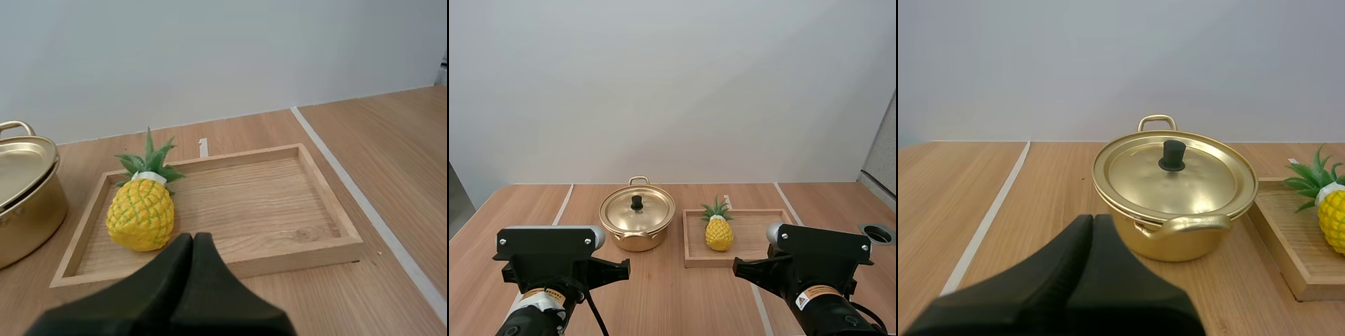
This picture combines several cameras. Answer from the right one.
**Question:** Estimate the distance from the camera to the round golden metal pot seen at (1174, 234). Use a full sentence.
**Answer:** From the lens, the round golden metal pot seen at (1174, 234) is about 199 mm away.

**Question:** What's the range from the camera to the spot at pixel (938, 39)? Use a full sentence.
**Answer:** The photo places the spot at pixel (938, 39) at a depth of 400 mm.

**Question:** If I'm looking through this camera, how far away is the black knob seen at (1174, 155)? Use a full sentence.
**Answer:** Along the camera's viewing axis, the black knob seen at (1174, 155) is 272 mm out.

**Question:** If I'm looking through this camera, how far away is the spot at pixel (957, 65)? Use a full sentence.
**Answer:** In this image, the depth of the spot at pixel (957, 65) is roughly 423 mm.

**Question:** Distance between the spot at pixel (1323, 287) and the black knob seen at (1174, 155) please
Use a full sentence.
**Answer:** Between the spot at pixel (1323, 287) and the black knob seen at (1174, 155), the distance is 175 mm.

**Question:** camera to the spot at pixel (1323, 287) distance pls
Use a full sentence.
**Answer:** Relative to the camera, the spot at pixel (1323, 287) sits at a depth of 234 mm.

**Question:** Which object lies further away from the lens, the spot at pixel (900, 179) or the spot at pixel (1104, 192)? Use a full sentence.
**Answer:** For the spot at pixel (900, 179) versus the spot at pixel (1104, 192), the deeper object is the spot at pixel (900, 179).

